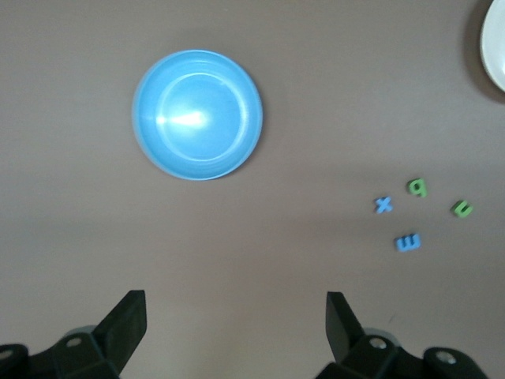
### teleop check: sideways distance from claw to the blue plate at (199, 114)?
Just about 3.2 inches left.

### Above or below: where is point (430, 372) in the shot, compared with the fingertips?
In the shot, point (430, 372) is below the fingertips.

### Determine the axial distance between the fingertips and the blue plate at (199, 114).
About 13.6 inches along the axis.

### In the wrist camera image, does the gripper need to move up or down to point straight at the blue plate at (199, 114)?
In the picture, up.

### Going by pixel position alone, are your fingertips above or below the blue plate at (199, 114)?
In the picture, the fingertips are below the blue plate at (199, 114).

